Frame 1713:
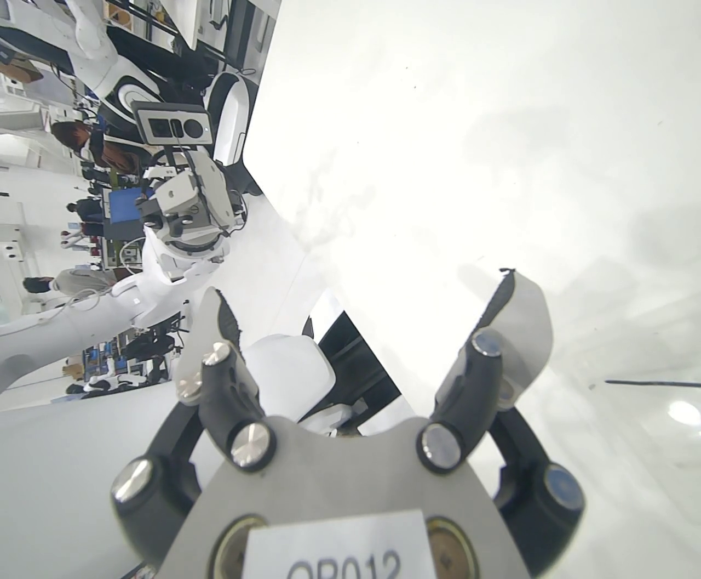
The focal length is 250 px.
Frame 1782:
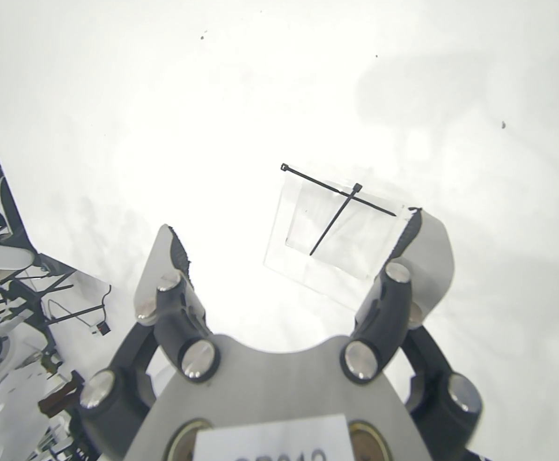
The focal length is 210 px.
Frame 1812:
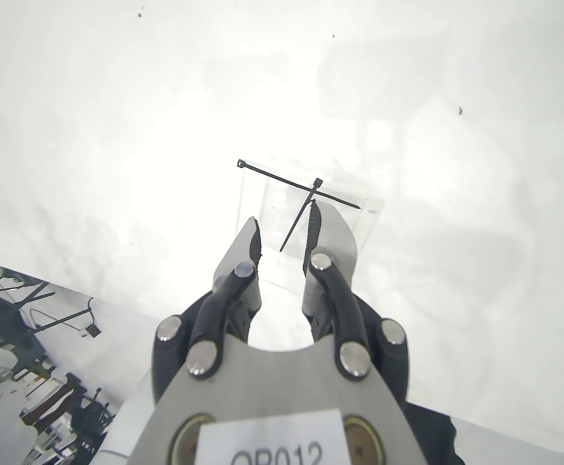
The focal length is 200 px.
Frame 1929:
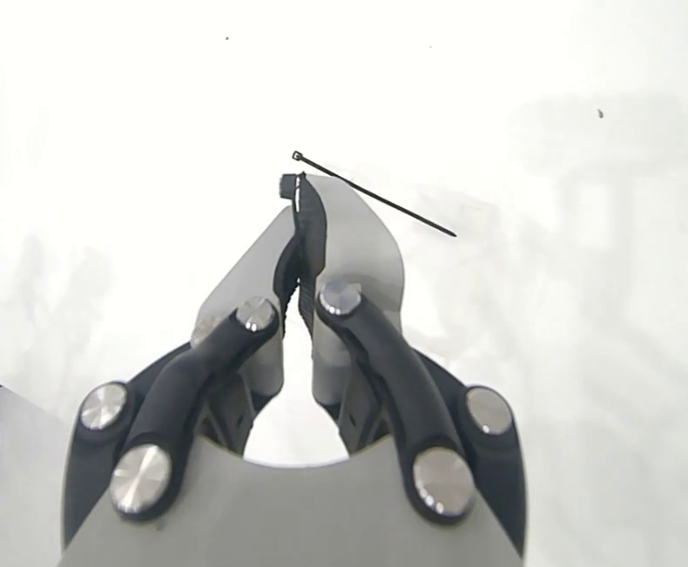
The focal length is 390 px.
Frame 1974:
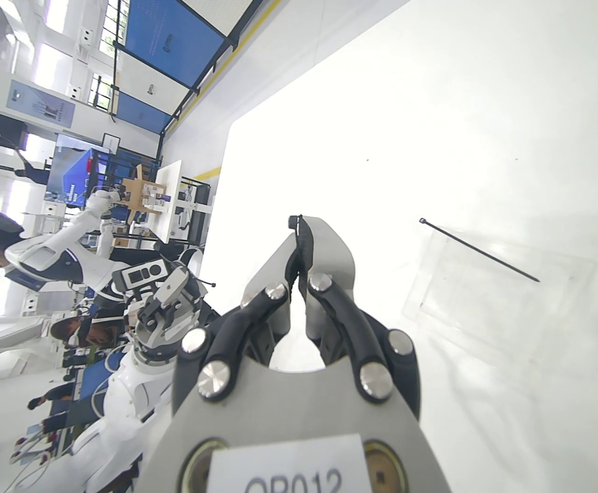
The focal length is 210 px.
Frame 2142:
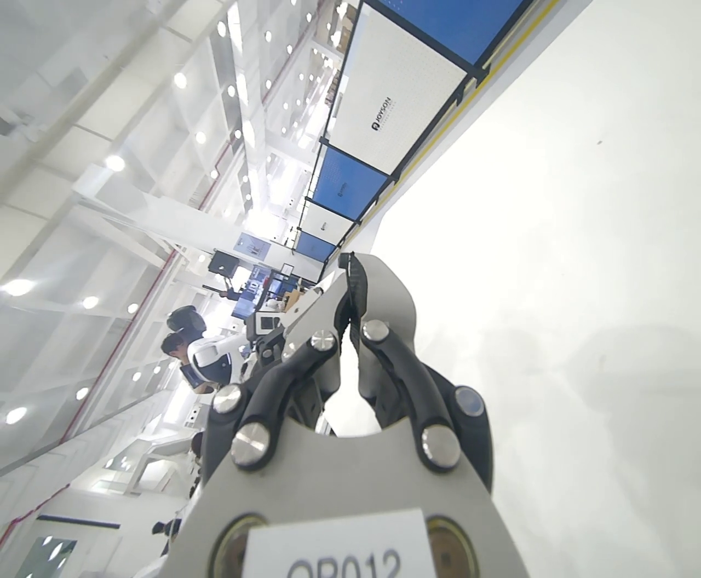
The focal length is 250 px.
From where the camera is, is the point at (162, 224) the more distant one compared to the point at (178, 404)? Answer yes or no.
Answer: no
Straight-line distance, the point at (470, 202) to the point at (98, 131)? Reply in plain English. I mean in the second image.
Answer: The straight-line distance between the point at (470, 202) and the point at (98, 131) is 425 mm.
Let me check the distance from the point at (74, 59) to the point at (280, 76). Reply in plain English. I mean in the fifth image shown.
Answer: Measured point to point, the point at (74, 59) and the point at (280, 76) are 4195 mm apart.
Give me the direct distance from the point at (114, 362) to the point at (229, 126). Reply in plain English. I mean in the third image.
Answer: The actual distance between the point at (114, 362) and the point at (229, 126) is close to 2854 mm.
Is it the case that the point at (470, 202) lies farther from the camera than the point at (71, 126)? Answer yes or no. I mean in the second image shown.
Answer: no
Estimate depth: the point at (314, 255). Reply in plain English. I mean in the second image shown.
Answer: From the lens, the point at (314, 255) is about 214 mm away.
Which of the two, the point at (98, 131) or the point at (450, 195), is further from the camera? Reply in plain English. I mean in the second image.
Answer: Of the point at (98, 131) and the point at (450, 195), the more distant from the viewpoint is the point at (98, 131).
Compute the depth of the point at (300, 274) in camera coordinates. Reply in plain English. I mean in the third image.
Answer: The estimated depth of the point at (300, 274) from the camera is 206 mm.
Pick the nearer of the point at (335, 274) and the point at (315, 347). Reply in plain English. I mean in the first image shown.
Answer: Between the point at (335, 274) and the point at (315, 347), the lens is nearest to the point at (335, 274).
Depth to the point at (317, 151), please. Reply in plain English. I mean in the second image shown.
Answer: The point at (317, 151) has a depth from the camera of 173 mm.
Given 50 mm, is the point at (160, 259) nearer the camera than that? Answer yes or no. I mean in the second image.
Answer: no
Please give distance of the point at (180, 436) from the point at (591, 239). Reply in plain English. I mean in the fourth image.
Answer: From the point at (180, 436) to the point at (591, 239) it is 200 mm.
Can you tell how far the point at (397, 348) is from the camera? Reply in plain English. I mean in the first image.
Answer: In camera coordinates, the point at (397, 348) has a depth of 310 mm.
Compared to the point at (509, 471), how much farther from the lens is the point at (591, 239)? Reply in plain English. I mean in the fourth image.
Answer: The point at (591, 239) is farther from the camera than the point at (509, 471) by 122 mm.
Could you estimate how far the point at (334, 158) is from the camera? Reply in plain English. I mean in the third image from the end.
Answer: The camera sees the point at (334, 158) at a depth of 247 mm.
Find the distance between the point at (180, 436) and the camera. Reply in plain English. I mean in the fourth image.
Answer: The depth of the point at (180, 436) is 68 mm.
